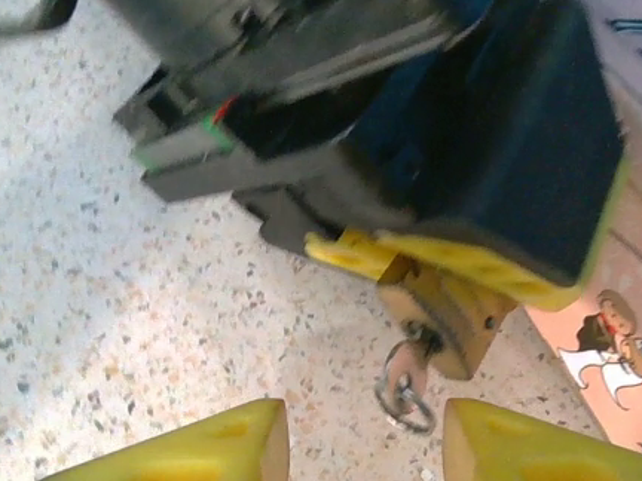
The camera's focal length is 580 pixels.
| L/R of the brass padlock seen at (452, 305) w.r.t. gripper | right |
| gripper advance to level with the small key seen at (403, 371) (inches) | 1.0 |
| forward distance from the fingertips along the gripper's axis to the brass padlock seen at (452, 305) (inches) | 1.2 |
